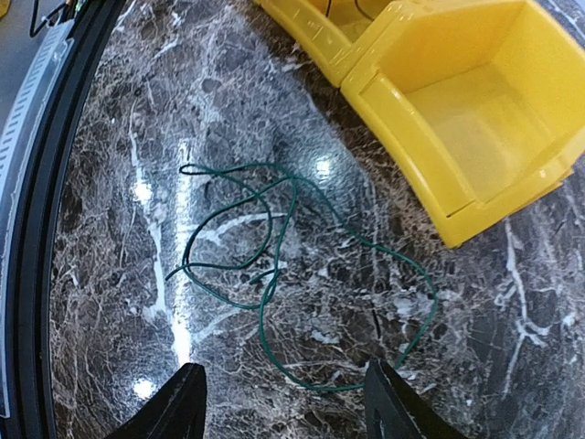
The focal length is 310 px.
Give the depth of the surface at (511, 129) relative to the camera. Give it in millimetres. approx. 197 mm
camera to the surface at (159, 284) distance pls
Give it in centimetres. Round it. approx. 18 cm
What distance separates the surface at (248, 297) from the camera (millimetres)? approx. 177 mm
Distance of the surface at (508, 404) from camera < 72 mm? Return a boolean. false
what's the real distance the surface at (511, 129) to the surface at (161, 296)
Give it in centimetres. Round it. approx. 28 cm
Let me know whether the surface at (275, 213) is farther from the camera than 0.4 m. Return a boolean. false
